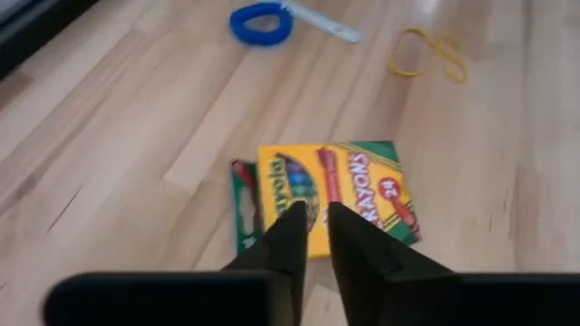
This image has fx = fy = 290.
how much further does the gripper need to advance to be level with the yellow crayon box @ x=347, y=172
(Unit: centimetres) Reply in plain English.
Looking down the gripper's axis, the fingertips are behind the yellow crayon box @ x=347, y=172 by 8.4 centimetres.
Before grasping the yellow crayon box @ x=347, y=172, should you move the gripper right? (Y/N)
Y
